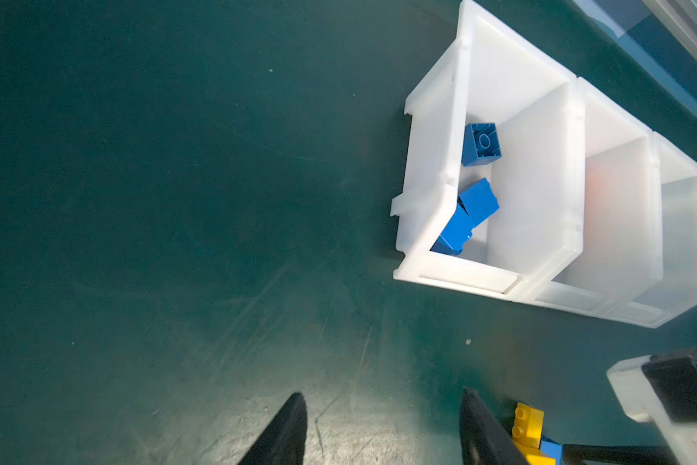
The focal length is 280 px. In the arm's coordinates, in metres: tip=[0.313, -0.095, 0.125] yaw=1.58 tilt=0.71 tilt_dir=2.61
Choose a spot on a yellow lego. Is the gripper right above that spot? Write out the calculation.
Yellow lego: pixel (527, 430)
Spot straight below the gripper: (314, 331)
Gap right in the image: about 0.193 m
Gap up in the image: about -0.097 m
Image right, in the arm's axes = (cos(yaw), sin(yaw)) = (cos(1.58), sin(1.58)) = (-0.009, 1.000)
Image up, in the arm's axes = (-sin(yaw), cos(yaw)) = (-1.000, -0.009)
Move = gap right * image right + gap up * image up = 0.193 * (-0.009, 1.000) + (-0.097) * (-1.000, -0.009) = (0.095, 0.194) m
New position = tip + move = (0.313, -0.095) + (0.095, 0.194) = (0.408, 0.099) m
Distance to move = sqrt(0.095^2 + 0.194^2) = 0.216 m
Lined up (within 0.02 m)? 0.216 >= 0.02, so no
